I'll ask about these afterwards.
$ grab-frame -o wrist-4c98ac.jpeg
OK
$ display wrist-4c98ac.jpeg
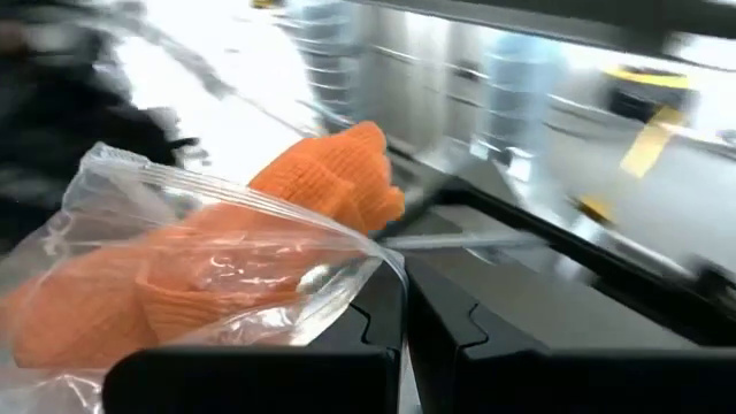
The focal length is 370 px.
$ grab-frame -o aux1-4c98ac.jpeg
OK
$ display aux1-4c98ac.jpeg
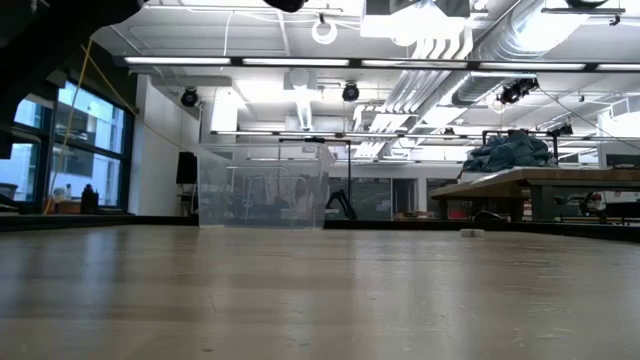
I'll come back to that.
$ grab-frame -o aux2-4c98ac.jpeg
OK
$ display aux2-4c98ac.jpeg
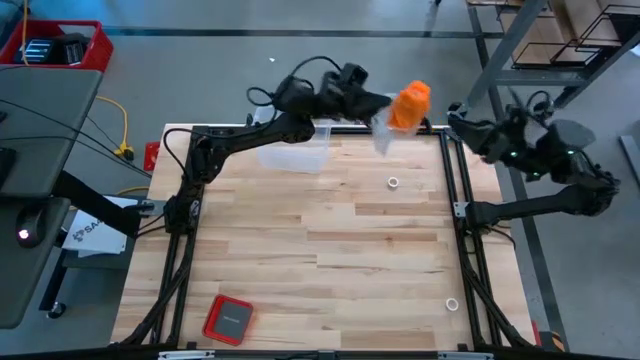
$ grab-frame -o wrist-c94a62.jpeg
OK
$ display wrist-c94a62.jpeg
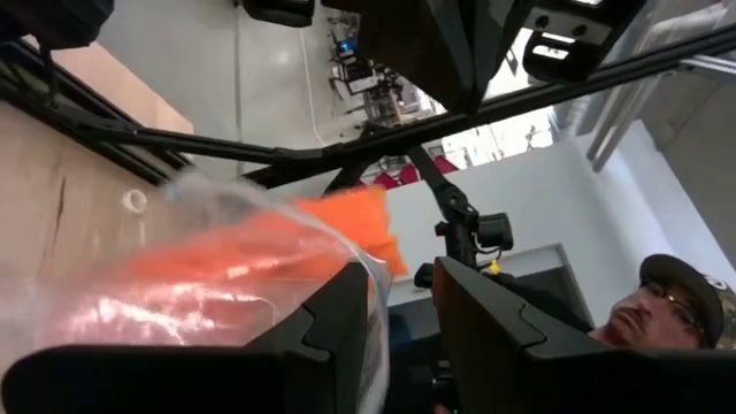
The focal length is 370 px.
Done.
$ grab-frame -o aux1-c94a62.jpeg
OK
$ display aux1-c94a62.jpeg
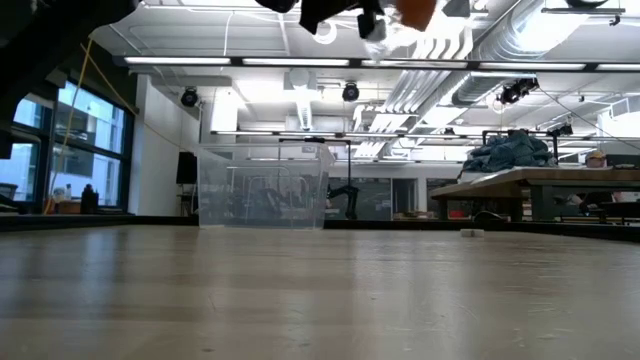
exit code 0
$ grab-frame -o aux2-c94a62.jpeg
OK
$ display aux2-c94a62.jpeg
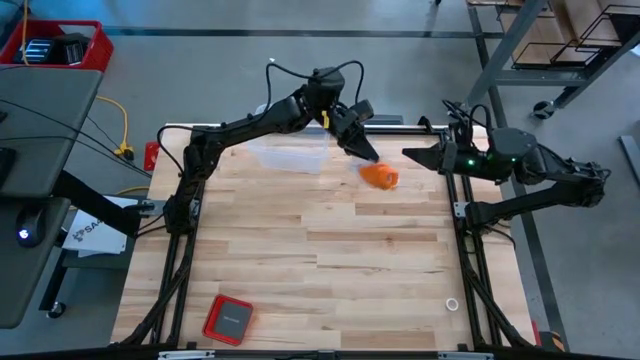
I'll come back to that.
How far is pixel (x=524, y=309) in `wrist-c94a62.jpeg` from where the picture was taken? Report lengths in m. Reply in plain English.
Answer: Pixel (x=524, y=309) in `wrist-c94a62.jpeg` appears at a camera distance of 0.07 m.
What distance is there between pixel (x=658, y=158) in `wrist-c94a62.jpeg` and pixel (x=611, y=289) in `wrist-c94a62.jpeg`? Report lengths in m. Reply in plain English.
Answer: The distance from pixel (x=658, y=158) in `wrist-c94a62.jpeg` to pixel (x=611, y=289) in `wrist-c94a62.jpeg` is 1.33 m.
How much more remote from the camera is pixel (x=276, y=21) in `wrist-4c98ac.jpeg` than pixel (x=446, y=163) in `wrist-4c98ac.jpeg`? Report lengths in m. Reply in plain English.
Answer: Along the viewing axis, pixel (x=276, y=21) in `wrist-4c98ac.jpeg` lies beyond pixel (x=446, y=163) in `wrist-4c98ac.jpeg` by 0.72 m.
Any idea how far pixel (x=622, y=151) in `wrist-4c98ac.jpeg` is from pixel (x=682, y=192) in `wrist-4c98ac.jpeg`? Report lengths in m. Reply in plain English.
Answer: From pixel (x=622, y=151) in `wrist-4c98ac.jpeg` to pixel (x=682, y=192) in `wrist-4c98ac.jpeg` it is 0.29 m.
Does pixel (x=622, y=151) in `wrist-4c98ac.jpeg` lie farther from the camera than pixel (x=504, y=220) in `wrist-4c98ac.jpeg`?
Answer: Yes
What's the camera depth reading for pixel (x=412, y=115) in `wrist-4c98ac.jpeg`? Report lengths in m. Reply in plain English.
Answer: Pixel (x=412, y=115) in `wrist-4c98ac.jpeg` appears at a camera distance of 2.63 m.
